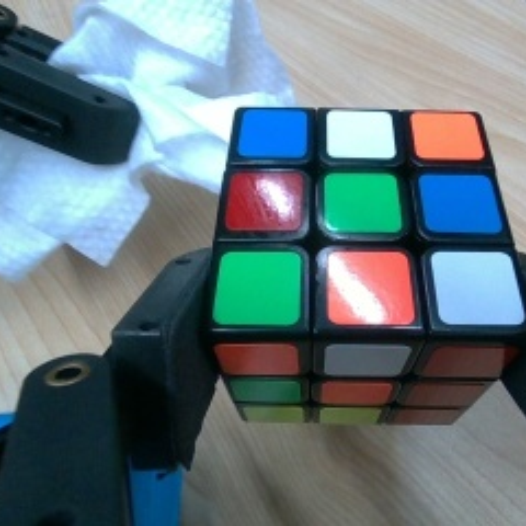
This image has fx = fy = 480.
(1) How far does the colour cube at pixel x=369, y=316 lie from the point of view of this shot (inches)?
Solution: roughly 2.8in
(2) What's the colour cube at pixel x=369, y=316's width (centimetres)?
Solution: roughly 4.9cm
